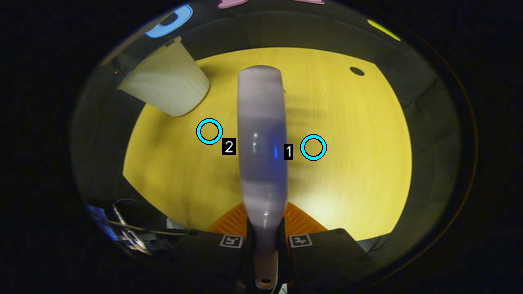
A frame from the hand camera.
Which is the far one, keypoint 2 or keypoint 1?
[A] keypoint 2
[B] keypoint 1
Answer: [A]
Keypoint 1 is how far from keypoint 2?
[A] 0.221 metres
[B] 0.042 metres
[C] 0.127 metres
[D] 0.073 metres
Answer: [A]
